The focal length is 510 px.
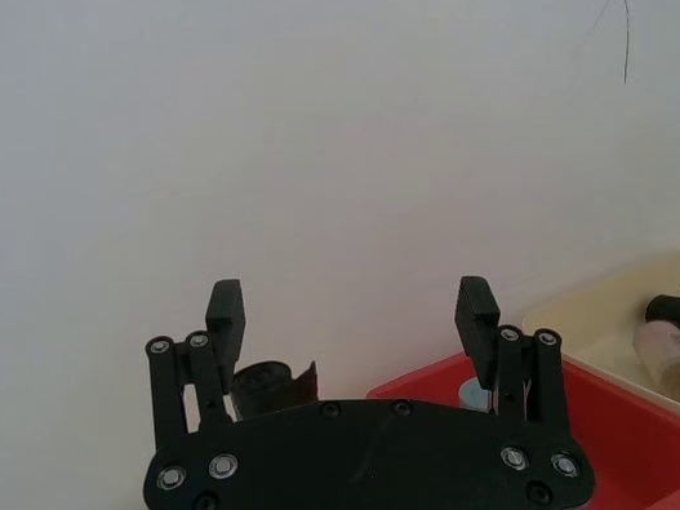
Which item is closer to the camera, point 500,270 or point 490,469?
point 490,469

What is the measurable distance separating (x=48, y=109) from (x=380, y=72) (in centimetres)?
27.9

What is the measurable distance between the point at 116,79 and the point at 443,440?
1.219ft

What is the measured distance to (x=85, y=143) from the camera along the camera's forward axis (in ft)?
1.26

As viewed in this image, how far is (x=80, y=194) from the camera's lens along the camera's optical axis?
1.282 ft

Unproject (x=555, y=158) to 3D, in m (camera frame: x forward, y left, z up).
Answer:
(0.598, -0.257, 0.115)

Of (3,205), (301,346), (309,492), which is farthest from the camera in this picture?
(301,346)

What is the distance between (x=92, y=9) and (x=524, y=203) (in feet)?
1.55

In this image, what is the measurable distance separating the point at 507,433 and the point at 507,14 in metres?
0.51

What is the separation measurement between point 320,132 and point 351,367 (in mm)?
233

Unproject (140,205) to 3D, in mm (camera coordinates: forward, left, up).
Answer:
(410, 161, 40)

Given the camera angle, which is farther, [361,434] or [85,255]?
[85,255]

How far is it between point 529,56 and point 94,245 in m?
0.48

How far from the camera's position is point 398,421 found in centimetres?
12.7

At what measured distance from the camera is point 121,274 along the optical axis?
0.41 metres

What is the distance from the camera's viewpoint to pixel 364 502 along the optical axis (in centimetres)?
10.8

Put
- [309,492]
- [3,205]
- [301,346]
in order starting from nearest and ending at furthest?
1. [309,492]
2. [3,205]
3. [301,346]

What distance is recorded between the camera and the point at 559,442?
0.12 m

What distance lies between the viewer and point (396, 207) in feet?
1.68

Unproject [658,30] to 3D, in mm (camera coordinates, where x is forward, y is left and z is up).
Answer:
(623, -402, 283)

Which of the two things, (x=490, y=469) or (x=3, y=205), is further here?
(x=3, y=205)

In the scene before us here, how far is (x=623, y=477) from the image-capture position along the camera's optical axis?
40.8 centimetres

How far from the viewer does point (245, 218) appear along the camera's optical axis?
448mm
